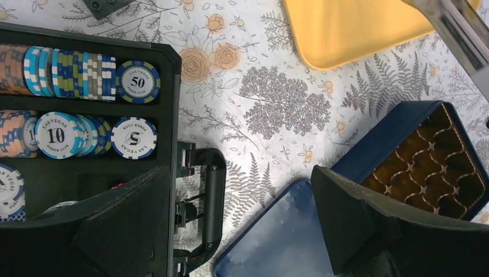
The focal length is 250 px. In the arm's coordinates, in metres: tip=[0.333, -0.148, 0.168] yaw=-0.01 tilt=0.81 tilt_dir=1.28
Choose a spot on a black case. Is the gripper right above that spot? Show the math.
Black case: pixel (168, 86)
Spot straight below the gripper: (207, 143)
Gap right in the image ≈ -0.043 m
Gap up in the image ≈ 0.062 m
Image right, in the arm's axes = (cos(yaw), sin(yaw)) = (cos(-0.01), sin(-0.01)) = (1.000, -0.010)
Image up, in the arm's axes = (-sin(yaw), cos(yaw)) = (0.010, 1.000)
Move = gap right · image right + gap up · image up = -0.043 · (1.000, -0.010) + 0.062 · (0.010, 1.000) = (-0.042, 0.062) m
New position = tip + move = (0.333, -0.148) + (-0.042, 0.062) = (0.291, -0.086) m
Length of the move = √((-0.042)² + 0.062²) = 0.075 m
Lined up (within 0.02 m)? 0.075 ≥ 0.02, so no
